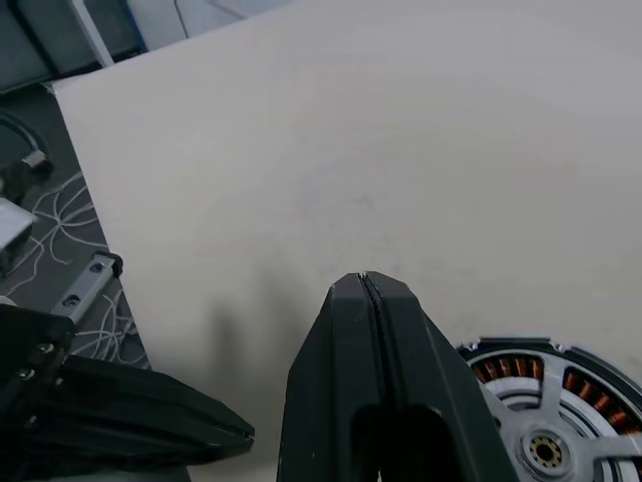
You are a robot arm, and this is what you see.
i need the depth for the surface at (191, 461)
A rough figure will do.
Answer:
0.13 m
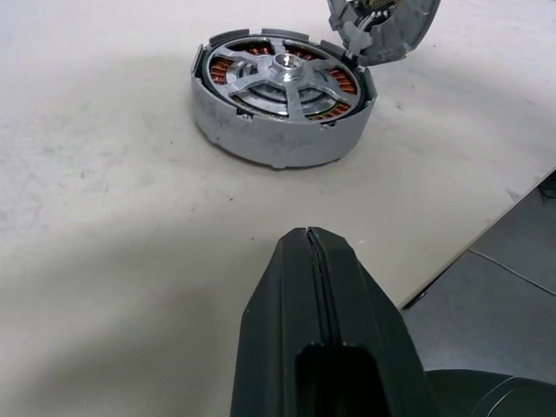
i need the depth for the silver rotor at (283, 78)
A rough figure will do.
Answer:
0.16 m
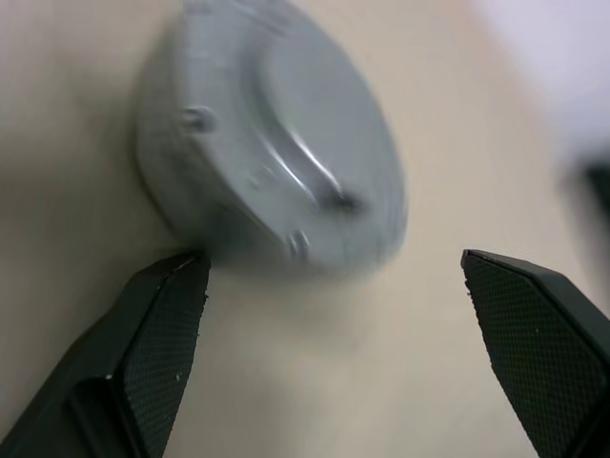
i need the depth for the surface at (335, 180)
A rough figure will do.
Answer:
0.09 m
